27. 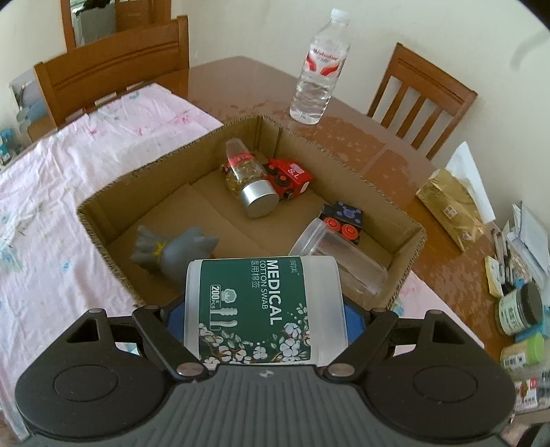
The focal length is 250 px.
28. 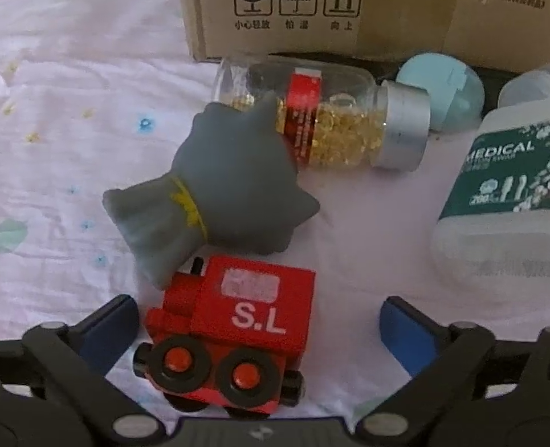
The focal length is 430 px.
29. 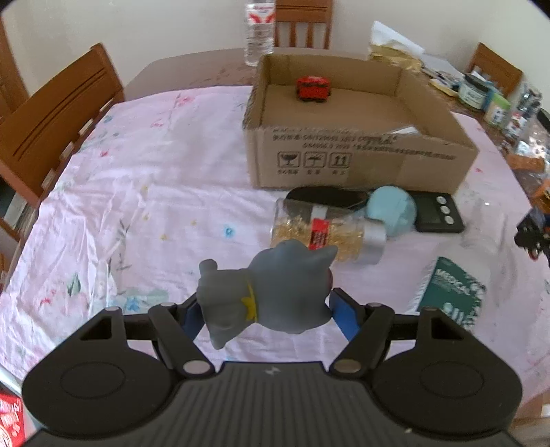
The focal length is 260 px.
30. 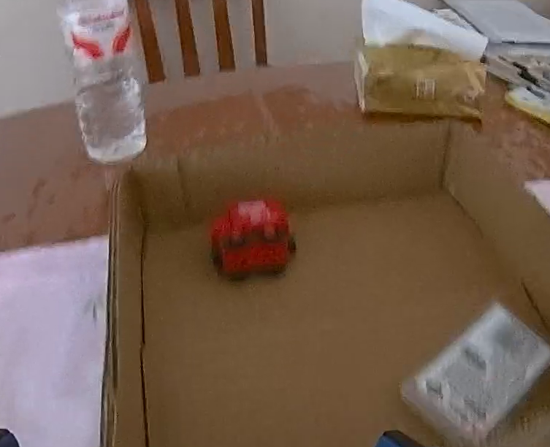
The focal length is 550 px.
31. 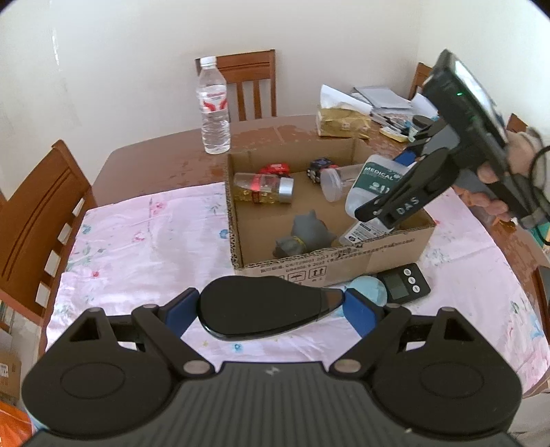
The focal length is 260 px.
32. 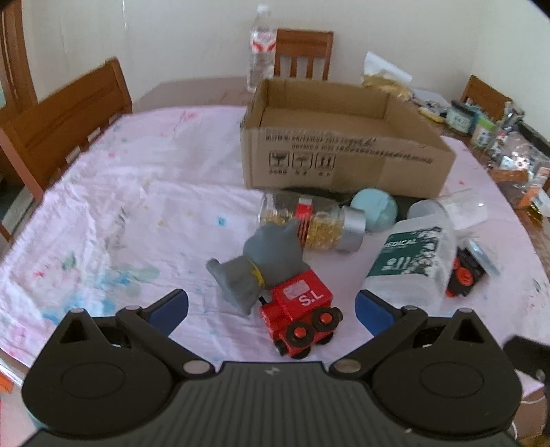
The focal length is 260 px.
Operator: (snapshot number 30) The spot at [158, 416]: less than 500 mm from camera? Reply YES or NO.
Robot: YES
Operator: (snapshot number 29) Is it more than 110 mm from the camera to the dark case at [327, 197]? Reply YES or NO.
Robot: YES
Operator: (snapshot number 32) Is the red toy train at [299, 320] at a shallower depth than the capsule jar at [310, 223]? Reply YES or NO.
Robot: YES
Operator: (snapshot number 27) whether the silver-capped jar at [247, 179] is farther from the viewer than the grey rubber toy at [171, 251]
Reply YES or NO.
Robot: YES
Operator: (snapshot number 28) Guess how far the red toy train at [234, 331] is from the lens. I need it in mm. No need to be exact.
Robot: 123
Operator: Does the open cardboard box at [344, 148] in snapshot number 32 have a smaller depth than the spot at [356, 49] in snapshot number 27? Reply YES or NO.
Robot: YES
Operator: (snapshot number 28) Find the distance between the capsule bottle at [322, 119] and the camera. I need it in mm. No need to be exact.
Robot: 164
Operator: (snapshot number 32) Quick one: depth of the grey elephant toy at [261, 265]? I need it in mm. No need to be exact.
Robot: 177
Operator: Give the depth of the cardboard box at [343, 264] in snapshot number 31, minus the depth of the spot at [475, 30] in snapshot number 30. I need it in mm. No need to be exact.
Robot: -855
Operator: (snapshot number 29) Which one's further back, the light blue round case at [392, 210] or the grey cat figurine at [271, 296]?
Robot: light blue round case
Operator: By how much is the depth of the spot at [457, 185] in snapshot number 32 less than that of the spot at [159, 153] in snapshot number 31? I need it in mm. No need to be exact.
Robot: 252
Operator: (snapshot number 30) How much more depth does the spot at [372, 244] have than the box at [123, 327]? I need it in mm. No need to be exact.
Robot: 120
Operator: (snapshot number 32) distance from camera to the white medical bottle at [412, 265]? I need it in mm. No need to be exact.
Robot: 159
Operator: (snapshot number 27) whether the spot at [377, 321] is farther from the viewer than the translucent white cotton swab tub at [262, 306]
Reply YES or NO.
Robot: NO
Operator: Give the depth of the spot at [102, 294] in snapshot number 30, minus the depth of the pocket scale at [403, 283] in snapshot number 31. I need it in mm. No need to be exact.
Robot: 50
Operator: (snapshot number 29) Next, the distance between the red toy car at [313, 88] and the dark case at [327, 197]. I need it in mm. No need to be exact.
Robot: 198
